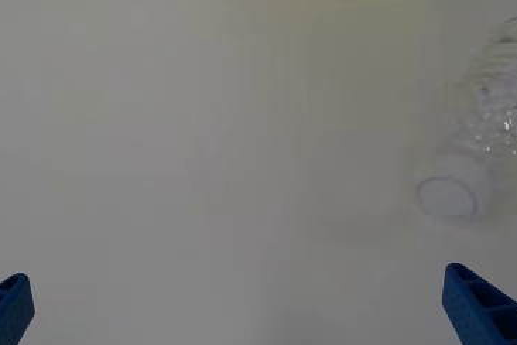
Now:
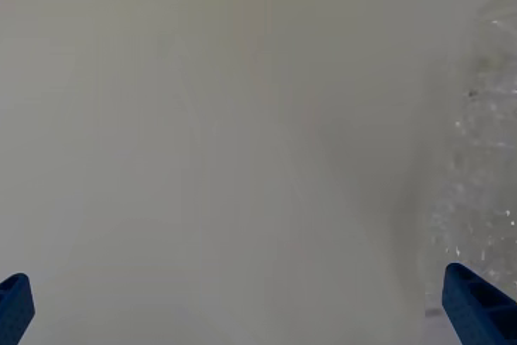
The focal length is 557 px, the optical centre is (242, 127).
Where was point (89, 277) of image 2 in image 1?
[167, 134]
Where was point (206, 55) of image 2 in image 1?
[289, 41]
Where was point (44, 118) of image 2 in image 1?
[155, 46]
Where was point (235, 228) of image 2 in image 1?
[287, 131]
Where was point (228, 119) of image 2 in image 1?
[297, 75]
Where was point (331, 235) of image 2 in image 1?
[359, 149]
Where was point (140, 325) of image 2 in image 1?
[200, 167]
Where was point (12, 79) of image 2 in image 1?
[136, 22]
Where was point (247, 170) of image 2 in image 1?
[305, 104]
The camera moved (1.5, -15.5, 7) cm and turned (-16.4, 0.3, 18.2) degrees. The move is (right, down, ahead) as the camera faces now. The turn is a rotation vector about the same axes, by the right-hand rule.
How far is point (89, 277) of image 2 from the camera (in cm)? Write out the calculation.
Same point in image 1: (167, 134)
Lens distortion: small
With the camera's turn undone = (167, 134) rotated by (16.4, -0.3, -18.2) degrees = (142, -2)
Shift in y = -2 − 277 = -279 px
Pixels from centre = -2 − 127 = -129 px
Depth = (focal length × move down − pixels from centre × move ahead) ÷ shift = (557 × (-15.5) − (-129) × 7) ÷ (-279) = (-8633.5 − (-903)) ÷ (-279) = -7730.5 ÷ (-279) = 27.7 cm
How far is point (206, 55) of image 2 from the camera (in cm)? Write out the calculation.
Same point in image 1: (289, 41)
Lens distortion: small
With the camera's turn undone = (289, 41) rotated by (16.4, -0.3, -18.2) degrees = (232, -143)
Shift in y = -143 − 55 = -198 px
Pixels from centre = -143 − 127 = -270 px
Depth = (focal length × move down − pixels from centre × move ahead) ÷ shift = (557 × (-15.5) − (-270) × 7) ÷ (-198) = (-8633.5 − (-1890)) ÷ (-198) = -6743.5 ÷ (-198) = 34.1 cm
